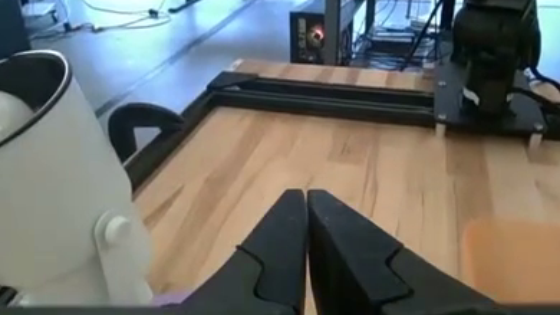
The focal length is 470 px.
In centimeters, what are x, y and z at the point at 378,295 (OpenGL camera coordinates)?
(1.3, -1.8, -6.3)

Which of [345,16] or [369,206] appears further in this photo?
[345,16]

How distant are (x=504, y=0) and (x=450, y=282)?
52.3cm

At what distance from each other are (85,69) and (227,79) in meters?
2.765

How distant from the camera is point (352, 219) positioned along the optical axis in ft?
0.295

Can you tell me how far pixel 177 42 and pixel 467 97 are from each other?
3198mm

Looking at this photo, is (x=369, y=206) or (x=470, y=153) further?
(x=470, y=153)

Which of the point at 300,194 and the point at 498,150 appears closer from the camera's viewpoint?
the point at 300,194

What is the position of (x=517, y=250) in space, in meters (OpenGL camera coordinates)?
(0.175, -0.068, -0.351)

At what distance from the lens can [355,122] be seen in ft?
2.025

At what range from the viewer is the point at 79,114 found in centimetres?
24.9

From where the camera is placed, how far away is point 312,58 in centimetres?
241.9

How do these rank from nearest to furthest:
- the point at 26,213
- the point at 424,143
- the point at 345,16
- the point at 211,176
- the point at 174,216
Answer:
the point at 26,213, the point at 174,216, the point at 211,176, the point at 424,143, the point at 345,16

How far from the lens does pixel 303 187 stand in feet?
1.638

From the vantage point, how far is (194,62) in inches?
123.00

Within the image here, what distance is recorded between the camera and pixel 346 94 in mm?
661

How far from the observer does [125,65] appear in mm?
3127

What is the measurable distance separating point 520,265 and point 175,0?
465.7 cm

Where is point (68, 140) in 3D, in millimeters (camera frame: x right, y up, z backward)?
(-111, 9, -240)

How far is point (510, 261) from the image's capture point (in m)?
0.357

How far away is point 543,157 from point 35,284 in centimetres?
51.8

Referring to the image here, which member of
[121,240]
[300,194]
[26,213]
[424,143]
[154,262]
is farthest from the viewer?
[424,143]

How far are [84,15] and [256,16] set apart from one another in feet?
5.264
